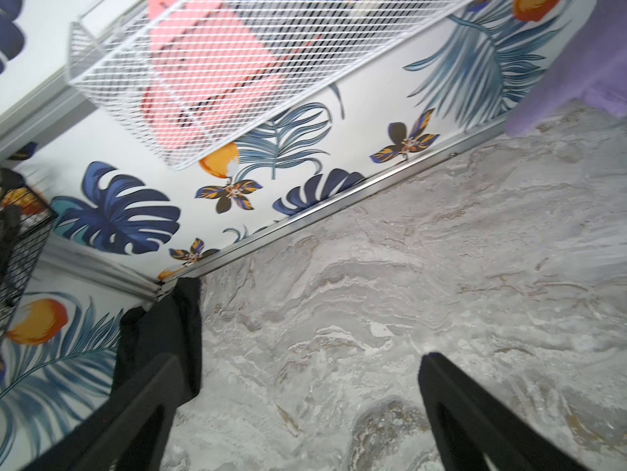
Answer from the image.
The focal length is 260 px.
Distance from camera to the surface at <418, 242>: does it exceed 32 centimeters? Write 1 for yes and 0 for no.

1

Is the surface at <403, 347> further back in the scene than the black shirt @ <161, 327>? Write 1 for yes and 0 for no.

0

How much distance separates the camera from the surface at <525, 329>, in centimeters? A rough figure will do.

Approximately 36 centimeters

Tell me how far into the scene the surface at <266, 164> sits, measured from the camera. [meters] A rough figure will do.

Approximately 0.47 meters

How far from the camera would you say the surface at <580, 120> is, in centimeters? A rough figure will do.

Approximately 44 centimeters

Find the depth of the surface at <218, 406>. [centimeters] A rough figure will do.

Approximately 46 centimeters

